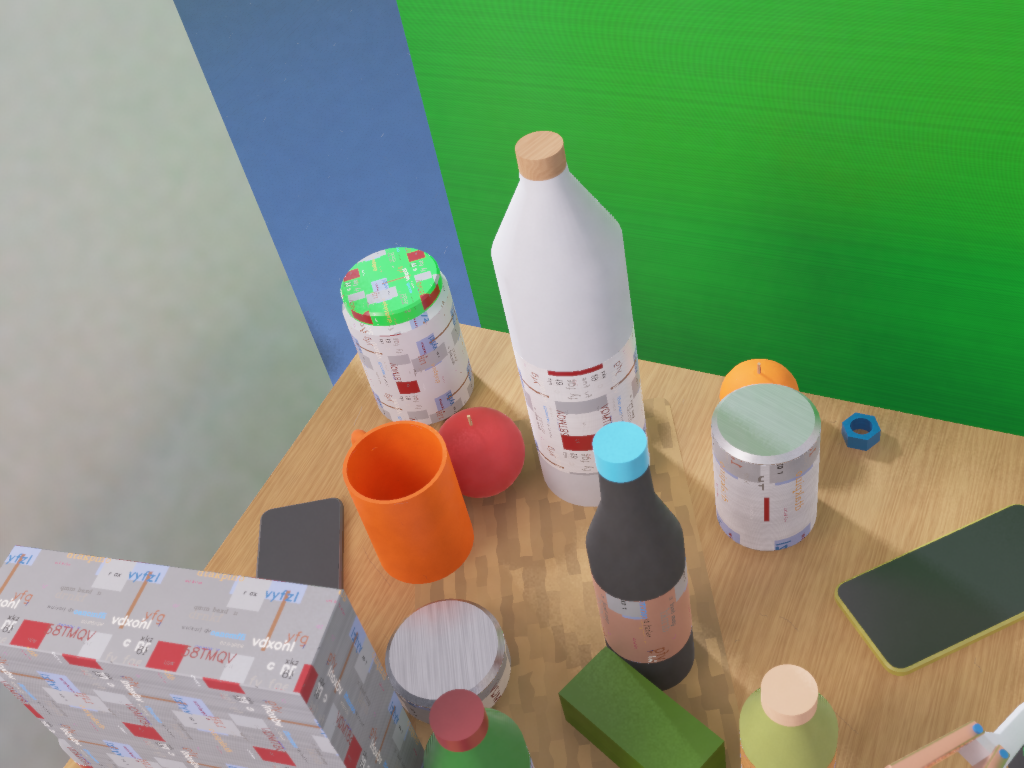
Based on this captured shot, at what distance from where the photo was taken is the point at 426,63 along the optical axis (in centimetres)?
104.7

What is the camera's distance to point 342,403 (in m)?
1.003

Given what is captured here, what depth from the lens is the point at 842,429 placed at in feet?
2.886

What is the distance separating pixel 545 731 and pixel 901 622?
25.3cm

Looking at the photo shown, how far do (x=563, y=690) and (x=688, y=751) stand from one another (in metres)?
0.090

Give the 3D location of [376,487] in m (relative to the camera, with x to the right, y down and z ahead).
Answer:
(-0.105, 0.080, 0.863)

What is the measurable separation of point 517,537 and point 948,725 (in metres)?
0.331

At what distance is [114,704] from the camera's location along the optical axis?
579mm

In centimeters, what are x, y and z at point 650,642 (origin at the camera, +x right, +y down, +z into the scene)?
(8.9, 16.6, 71.4)

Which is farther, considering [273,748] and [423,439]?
[423,439]

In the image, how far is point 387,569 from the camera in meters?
0.859

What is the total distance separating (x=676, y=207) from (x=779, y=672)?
0.544 meters

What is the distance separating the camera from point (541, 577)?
33.06 inches

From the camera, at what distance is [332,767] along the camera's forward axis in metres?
0.568

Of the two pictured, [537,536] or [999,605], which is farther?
[537,536]

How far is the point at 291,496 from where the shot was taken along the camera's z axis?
0.938 m

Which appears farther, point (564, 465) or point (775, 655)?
point (564, 465)
